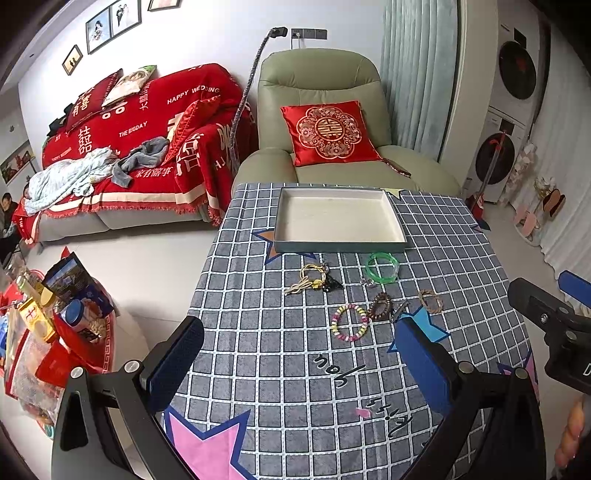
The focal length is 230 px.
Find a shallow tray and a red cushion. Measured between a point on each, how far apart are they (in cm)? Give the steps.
Shallow tray: at (317, 219), depth ≈ 55.4 cm
Red cushion: at (329, 132), depth ≈ 95.5 cm
Gap in the image plane ≈ 49.1 cm
Depth gap = 95.5 - 55.4 = 40.1 cm
Distance = √(gap in the image plane² + depth gap²) = √(49.1² + 40.1²) = 63.4 cm
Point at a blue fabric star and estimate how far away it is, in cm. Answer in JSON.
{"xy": [421, 317], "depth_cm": 37.6}
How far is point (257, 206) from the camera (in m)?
0.60
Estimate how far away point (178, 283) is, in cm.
108.5
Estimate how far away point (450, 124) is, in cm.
86.5
